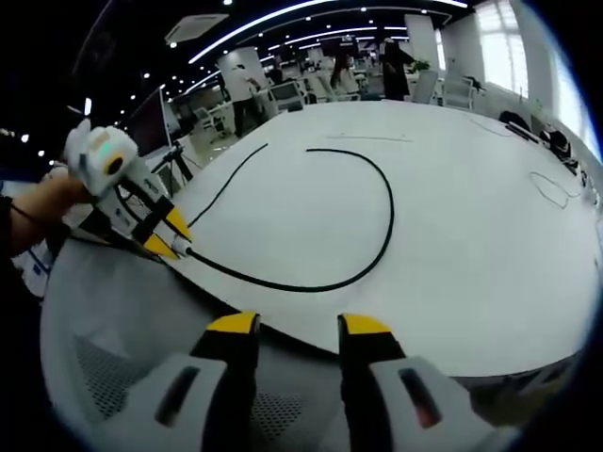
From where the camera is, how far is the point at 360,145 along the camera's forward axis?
1.682 feet

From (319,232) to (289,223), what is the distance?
6.2 centimetres

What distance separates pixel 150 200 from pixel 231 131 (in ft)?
16.201

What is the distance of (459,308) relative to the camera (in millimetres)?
171

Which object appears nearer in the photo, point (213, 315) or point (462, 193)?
point (213, 315)

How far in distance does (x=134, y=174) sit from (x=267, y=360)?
10.89 inches

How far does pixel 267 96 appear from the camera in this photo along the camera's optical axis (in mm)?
3176

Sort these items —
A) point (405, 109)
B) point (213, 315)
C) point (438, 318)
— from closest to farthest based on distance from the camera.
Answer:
point (438, 318)
point (213, 315)
point (405, 109)

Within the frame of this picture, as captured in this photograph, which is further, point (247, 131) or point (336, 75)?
point (247, 131)

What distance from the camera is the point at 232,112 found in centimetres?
383.4

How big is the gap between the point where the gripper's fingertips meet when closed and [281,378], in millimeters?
121

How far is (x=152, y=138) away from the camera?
55.4 cm

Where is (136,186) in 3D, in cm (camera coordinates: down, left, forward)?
(-5.0, 19.8, 17.5)

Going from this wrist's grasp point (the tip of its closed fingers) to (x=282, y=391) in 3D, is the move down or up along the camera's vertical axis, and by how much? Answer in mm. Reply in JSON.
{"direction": "down", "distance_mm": 118}

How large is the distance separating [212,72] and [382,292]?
644.6 centimetres

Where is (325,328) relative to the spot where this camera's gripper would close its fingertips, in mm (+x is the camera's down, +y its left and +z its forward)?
(57, -26, 87)

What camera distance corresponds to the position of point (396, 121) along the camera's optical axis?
621 millimetres

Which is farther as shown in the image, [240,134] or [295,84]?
[240,134]

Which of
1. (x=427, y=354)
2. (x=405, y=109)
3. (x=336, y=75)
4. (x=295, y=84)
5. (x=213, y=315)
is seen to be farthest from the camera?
(x=295, y=84)

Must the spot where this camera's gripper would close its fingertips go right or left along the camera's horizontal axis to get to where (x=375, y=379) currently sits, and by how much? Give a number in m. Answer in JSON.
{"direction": "right", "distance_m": 0.021}

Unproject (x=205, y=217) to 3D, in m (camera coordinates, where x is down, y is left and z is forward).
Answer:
(-0.025, 0.232, 0.449)

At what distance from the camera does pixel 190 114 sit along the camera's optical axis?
4190mm

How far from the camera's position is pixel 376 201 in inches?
13.44

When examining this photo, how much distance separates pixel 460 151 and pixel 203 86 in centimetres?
623.6

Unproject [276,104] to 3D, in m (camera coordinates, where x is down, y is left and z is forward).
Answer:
(-2.006, 0.388, 2.774)

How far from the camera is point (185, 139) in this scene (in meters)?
1.844

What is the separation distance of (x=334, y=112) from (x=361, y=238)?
811 millimetres
